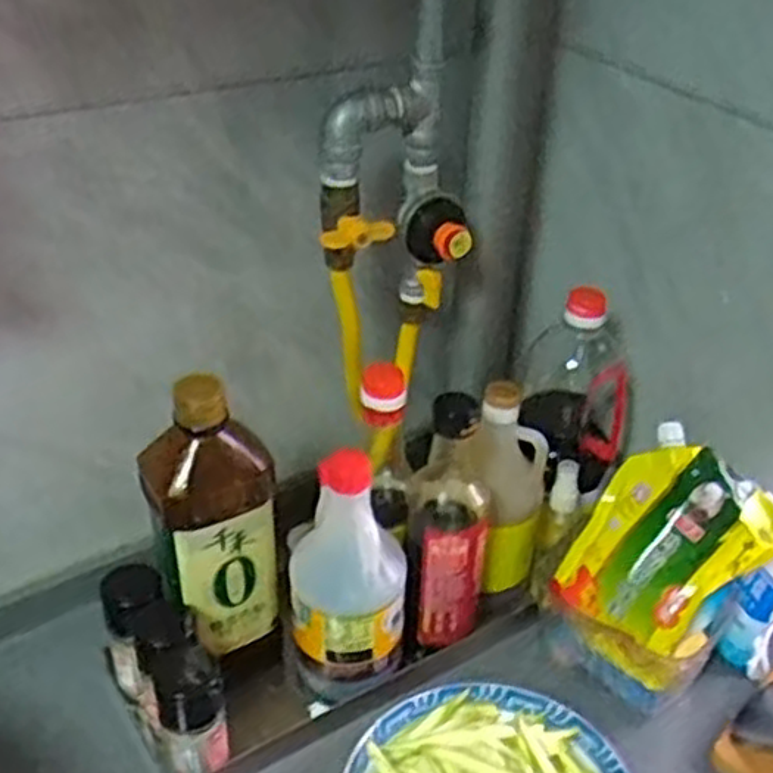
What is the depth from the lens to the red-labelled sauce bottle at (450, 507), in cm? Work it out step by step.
Opposite edges: (448, 391), (448, 646)
Physical size parallel to the image plane ~ 19.5 cm
Size in the image = 646 - 391 = 255 px
Focal length ~ 970 px
Depth = focal length * physical size / size in the image = 970 * 19.5 / 255 = 74.2 cm
